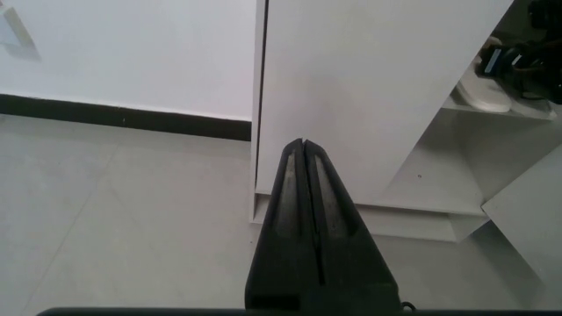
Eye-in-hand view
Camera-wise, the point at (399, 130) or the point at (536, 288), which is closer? The point at (399, 130).
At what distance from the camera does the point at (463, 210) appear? 24.8 inches.
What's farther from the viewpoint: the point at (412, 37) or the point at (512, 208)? The point at (512, 208).
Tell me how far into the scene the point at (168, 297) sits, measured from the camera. 23.5 inches.
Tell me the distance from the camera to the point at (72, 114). 32.3 inches.
